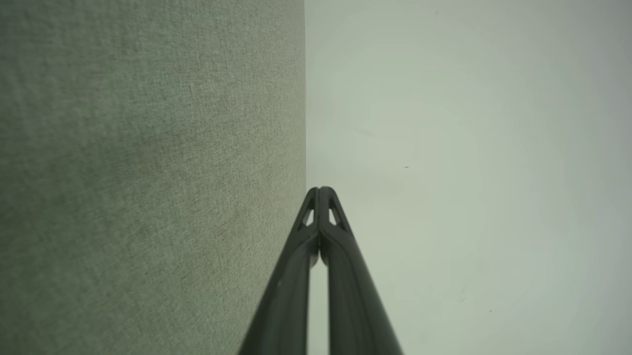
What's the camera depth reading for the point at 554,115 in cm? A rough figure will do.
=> 39cm
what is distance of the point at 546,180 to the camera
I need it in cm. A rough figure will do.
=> 42cm
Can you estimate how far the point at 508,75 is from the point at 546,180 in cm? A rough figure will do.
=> 20cm
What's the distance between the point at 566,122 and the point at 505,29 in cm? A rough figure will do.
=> 19cm
